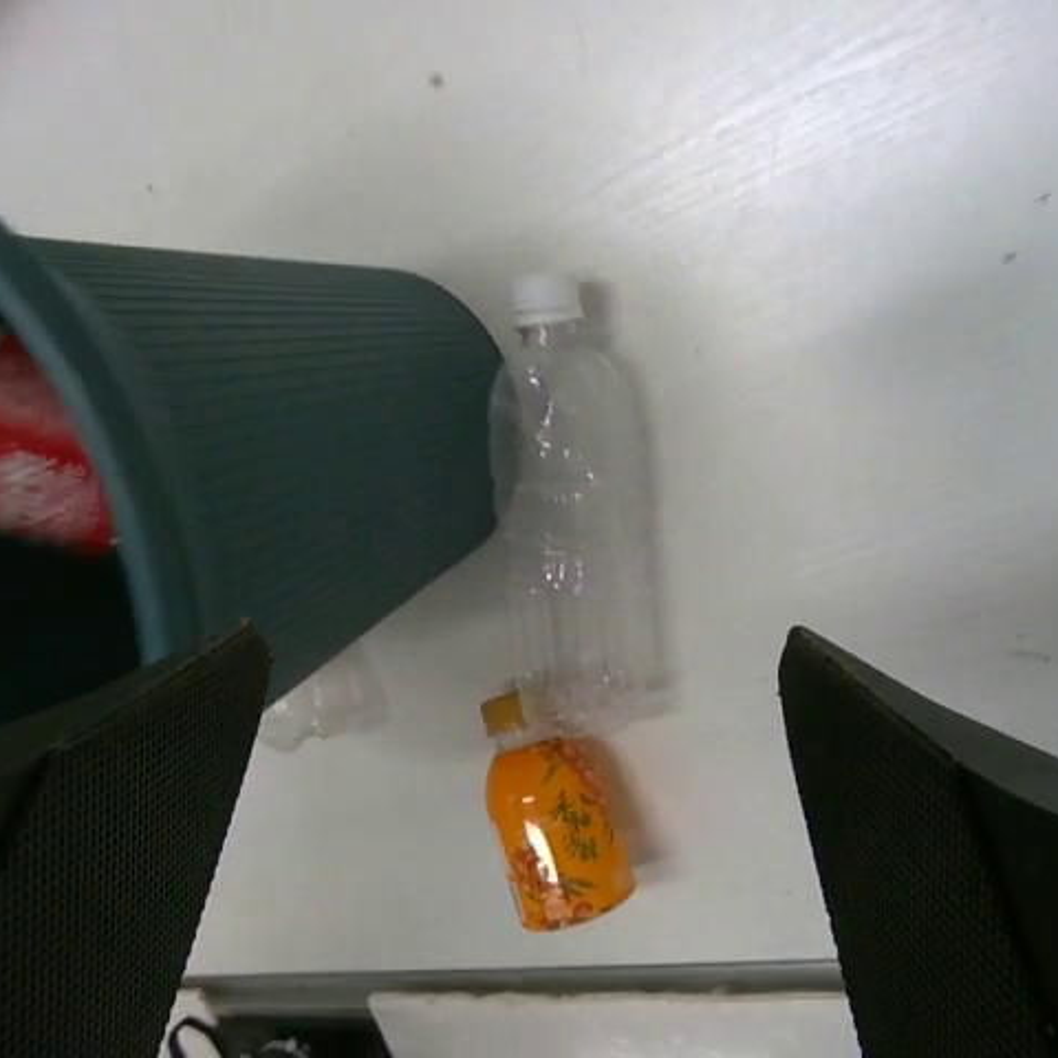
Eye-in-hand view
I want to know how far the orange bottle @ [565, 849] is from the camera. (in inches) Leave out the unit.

16.5

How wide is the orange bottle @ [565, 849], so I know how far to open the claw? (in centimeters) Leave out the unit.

5.6

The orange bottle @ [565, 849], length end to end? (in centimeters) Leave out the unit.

11.1

